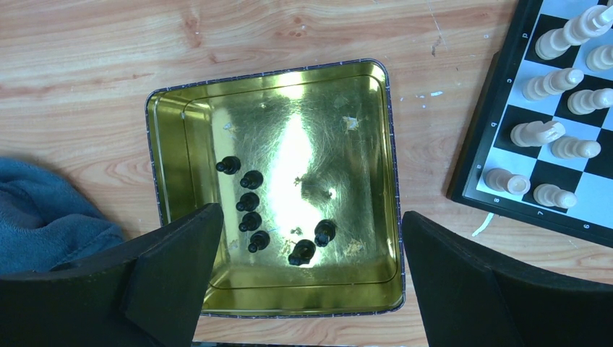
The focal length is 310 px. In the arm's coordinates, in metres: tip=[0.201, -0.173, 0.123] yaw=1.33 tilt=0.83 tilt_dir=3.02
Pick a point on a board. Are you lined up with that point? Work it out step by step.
Board: at (582, 175)
Going straight down, the gripper lands at: (329, 192)
Offset right in the image ≈ 0.180 m
Offset up in the image ≈ 0.019 m
Image right, in the arm's axes = (cos(yaw), sin(yaw)) = (cos(1.33), sin(1.33)) = (0.238, 0.971)
Image up, in the arm's axes = (-sin(yaw), cos(yaw)) = (-0.971, 0.238)
Move = offset right × image right + offset up × image up = 0.180 × (0.238, 0.971) + 0.019 × (-0.971, 0.238) = (0.024, 0.179) m
Target = tip + move = (0.201, -0.173) + (0.024, 0.179) = (0.225, 0.006) m
Distance to move = √(0.024² + 0.179²) = 0.181 m
Lined up (within 0.02 m)? 0.181 ≥ 0.02, so no
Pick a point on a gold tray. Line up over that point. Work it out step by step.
Gold tray: at (301, 119)
Going straight down, the gripper lands at: (329, 192)
Offset right in the image ≈ -0.024 m
Offset up in the image ≈ 0.059 m
Image right, in the arm's axes = (cos(yaw), sin(yaw)) = (cos(1.33), sin(1.33)) = (0.238, 0.971)
Image up, in the arm's axes = (-sin(yaw), cos(yaw)) = (-0.971, 0.238)
Move = offset right × image right + offset up × image up = -0.024 × (0.238, 0.971) + 0.059 × (-0.971, 0.238) = (-0.063, -0.009) m
Target = tip + move = (0.201, -0.173) + (-0.063, -0.009) = (0.138, -0.182) m
Distance to move = √((-0.063)² + (-0.009)²) = 0.064 m
Lined up before the move (within 0.02 m)? 0.064 ≥ 0.02, so no
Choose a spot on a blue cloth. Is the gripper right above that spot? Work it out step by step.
Blue cloth: at (56, 230)
Going straight down, the gripper lands at: (329, 192)
Offset right in the image ≈ -0.216 m
Offset up in the image ≈ -0.035 m
Image right, in the arm's axes = (cos(yaw), sin(yaw)) = (cos(1.33), sin(1.33)) = (0.238, 0.971)
Image up, in the arm's axes = (-sin(yaw), cos(yaw)) = (-0.971, 0.238)
Move = offset right × image right + offset up × image up = -0.216 × (0.238, 0.971) + (-0.035) × (-0.971, 0.238) = (-0.017, -0.218) m
Target = tip + move = (0.201, -0.173) + (-0.017, -0.218) = (0.184, -0.391) m
Distance to move = √((-0.017)² + (-0.218)²) = 0.219 m
Lined up (within 0.02 m)? 0.219 ≥ 0.02, so no
